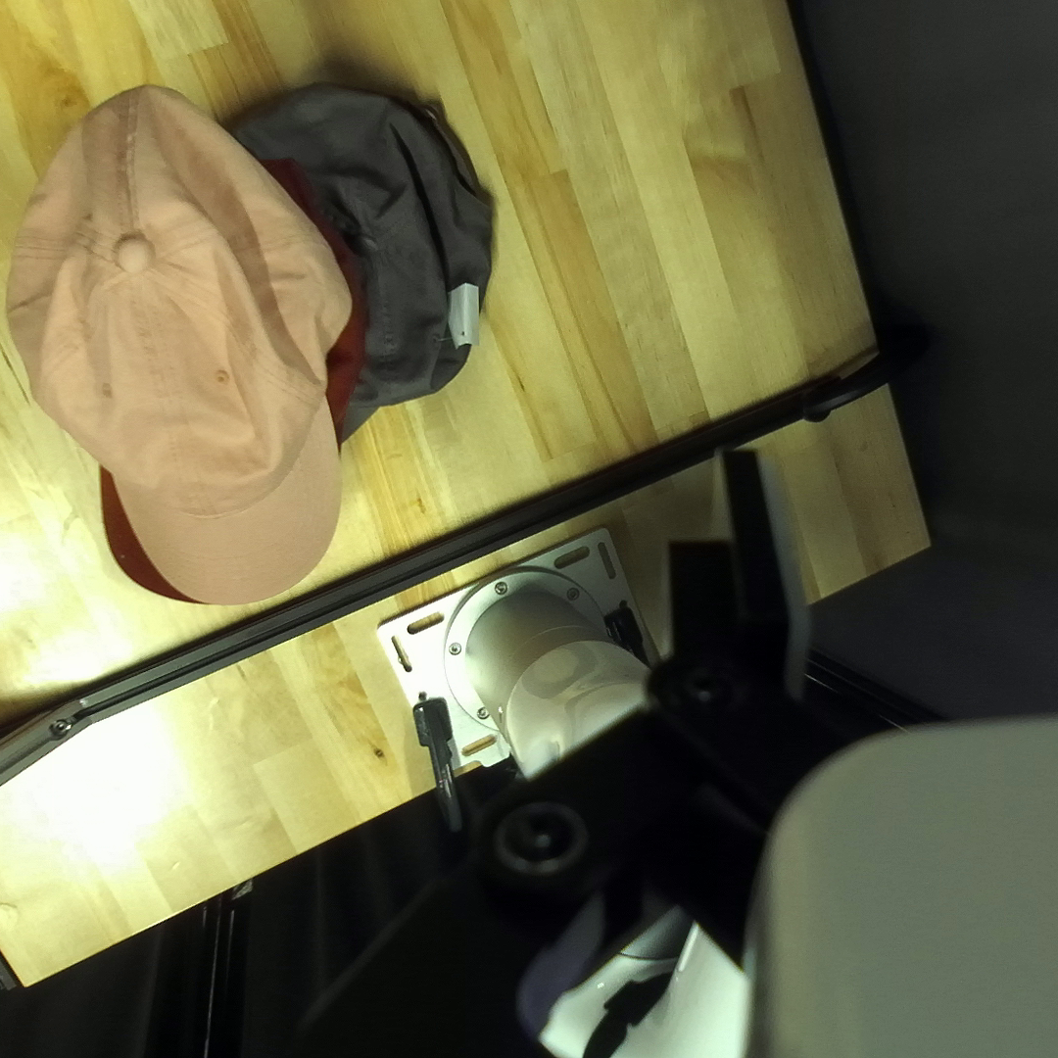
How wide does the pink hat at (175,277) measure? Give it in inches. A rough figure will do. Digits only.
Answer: 7
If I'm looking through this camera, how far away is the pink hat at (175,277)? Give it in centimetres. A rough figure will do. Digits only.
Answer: 52
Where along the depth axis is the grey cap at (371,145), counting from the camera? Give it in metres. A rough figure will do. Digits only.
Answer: 0.61
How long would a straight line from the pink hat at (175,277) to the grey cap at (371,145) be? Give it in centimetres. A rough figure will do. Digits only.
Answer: 16
